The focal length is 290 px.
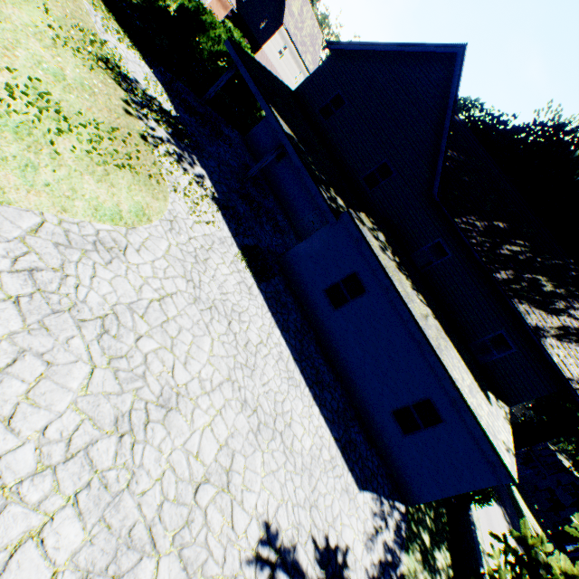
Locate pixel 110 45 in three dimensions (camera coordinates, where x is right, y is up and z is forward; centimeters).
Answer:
(-602, 821, 975)

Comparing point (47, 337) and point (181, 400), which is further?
point (181, 400)

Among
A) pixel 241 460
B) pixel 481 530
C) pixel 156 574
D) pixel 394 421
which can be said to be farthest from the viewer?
pixel 481 530

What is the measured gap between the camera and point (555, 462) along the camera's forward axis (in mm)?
51344

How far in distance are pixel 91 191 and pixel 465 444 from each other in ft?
40.6

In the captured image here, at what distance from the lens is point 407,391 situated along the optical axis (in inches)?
397

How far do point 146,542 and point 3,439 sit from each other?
200 cm

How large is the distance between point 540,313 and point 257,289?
13.0 metres

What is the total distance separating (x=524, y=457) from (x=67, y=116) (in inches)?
3128

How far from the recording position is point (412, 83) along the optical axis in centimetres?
1463

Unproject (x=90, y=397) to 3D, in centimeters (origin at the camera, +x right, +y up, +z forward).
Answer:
(-262, -142, 380)

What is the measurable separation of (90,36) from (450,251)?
1583 centimetres

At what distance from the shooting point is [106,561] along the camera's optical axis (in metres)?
3.12

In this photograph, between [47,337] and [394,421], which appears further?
[394,421]

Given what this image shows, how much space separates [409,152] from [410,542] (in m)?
16.0

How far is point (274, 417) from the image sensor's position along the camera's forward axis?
664 centimetres

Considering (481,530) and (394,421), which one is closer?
(394,421)

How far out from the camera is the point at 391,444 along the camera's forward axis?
10.3 meters

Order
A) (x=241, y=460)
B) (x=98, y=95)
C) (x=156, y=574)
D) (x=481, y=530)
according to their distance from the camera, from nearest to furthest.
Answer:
(x=156, y=574) → (x=241, y=460) → (x=98, y=95) → (x=481, y=530)

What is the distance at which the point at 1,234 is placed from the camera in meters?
3.95

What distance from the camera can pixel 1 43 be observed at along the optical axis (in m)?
5.77

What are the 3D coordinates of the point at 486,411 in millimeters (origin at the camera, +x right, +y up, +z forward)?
(6919, -4279, 10180)

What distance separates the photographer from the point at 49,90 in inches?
244
